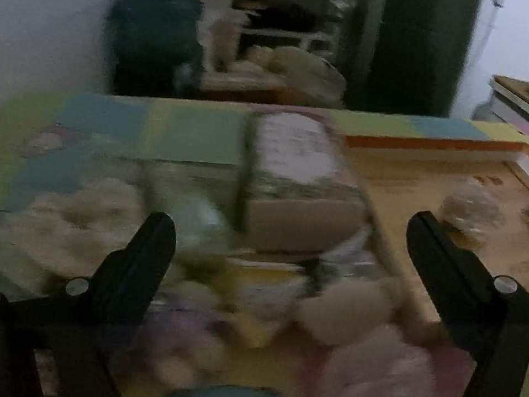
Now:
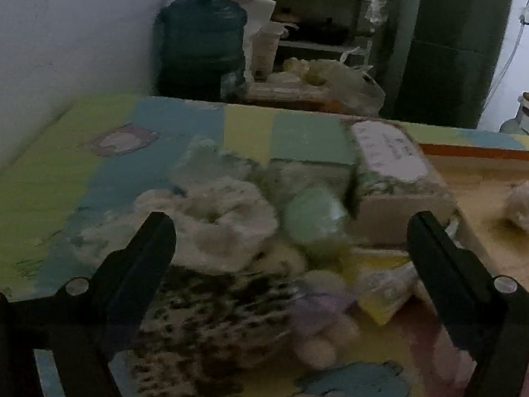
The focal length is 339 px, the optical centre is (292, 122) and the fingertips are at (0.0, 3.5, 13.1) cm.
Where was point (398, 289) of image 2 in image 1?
[277, 307]
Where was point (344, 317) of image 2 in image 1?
[207, 336]
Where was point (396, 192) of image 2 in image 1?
[285, 196]
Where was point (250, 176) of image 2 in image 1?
[138, 179]
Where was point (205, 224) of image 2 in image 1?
[76, 229]
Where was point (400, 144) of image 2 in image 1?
[311, 139]
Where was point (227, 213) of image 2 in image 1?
[101, 219]
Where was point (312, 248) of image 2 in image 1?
[184, 258]
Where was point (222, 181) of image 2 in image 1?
[108, 184]
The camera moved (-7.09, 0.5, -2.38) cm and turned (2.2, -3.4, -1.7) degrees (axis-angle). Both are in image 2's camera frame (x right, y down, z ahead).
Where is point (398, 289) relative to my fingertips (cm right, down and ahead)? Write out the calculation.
Same point in image 1: (277, 307)
Lens distortion: too large to triangulate
Depth ≈ 19.6 cm
Right of the camera ≈ 7.0 cm
Down from the camera ≈ 10.9 cm
Offset = (right, down, depth) − fingertips = (7.0, 10.9, 19.6) − (0.0, 3.5, 13.1) = (7.0, 7.4, 6.5) cm
Is that point where the fingertips would close? no
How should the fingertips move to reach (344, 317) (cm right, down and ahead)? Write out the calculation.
Same point in image 1: (207, 336)
Lens distortion: too large to triangulate
Depth ≈ 16.9 cm
Right of the camera ≈ 2.9 cm
Down from the camera ≈ 11.1 cm
Offset = (right, down, depth) − fingertips = (2.9, 11.1, 16.9) − (0.0, 3.5, 13.1) = (2.9, 7.6, 3.8) cm
Is that point where the fingertips would close? no
